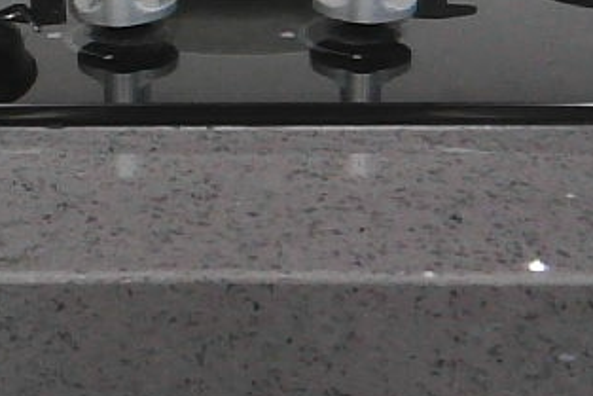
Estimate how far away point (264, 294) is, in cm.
23.4
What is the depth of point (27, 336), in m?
0.240
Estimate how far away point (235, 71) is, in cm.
85.9
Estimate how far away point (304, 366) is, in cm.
24.2
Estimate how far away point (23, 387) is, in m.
0.246
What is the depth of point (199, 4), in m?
0.413
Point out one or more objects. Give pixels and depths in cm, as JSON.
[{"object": "black glass gas cooktop", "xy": [125, 54], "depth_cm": 36.0}]
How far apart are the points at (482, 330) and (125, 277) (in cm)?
9.1
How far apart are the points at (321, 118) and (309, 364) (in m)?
0.096
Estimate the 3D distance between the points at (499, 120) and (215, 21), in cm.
14.5
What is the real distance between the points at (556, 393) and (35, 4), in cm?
40.1
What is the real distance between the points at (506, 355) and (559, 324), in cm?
1.6
